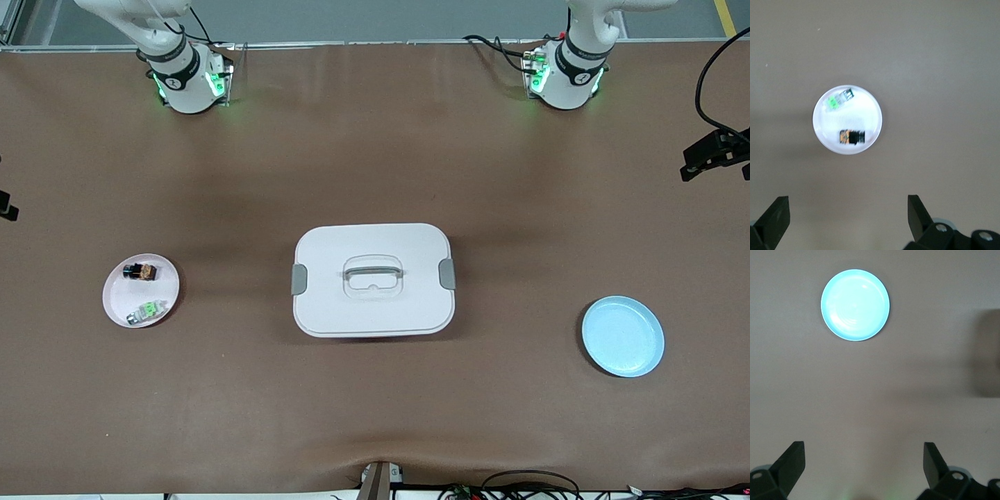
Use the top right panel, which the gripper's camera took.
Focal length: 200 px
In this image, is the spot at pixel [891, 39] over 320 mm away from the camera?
yep
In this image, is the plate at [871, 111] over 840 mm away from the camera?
nope
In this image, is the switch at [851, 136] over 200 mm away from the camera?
yep
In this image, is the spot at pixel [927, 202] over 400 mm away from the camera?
yep
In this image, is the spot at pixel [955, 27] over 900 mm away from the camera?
nope
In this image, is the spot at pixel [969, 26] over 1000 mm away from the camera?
nope
